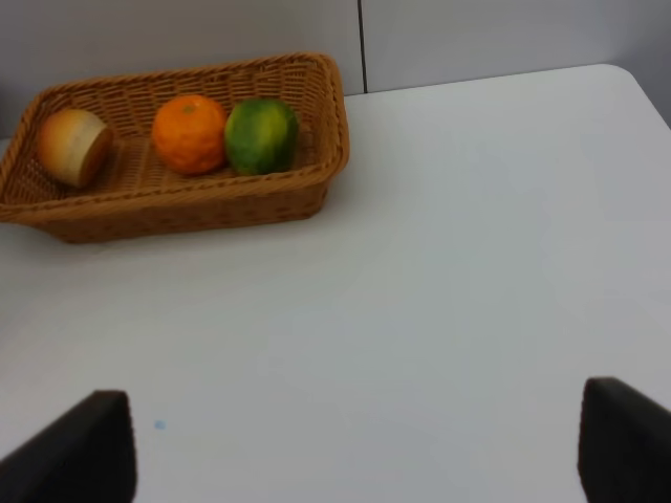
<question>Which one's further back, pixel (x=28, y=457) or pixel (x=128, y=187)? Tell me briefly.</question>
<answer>That's pixel (x=128, y=187).</answer>
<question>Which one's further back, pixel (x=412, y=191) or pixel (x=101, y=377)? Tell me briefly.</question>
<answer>That's pixel (x=412, y=191).</answer>
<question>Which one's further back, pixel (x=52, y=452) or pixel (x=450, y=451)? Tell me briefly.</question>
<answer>That's pixel (x=450, y=451).</answer>
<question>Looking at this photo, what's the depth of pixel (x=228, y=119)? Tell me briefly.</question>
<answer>Somewhere near 0.585 metres.</answer>
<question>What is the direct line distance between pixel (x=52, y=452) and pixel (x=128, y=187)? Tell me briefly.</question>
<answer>I get 0.551 metres.</answer>
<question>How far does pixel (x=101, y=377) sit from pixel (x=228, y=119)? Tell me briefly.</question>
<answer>~0.257 metres</answer>
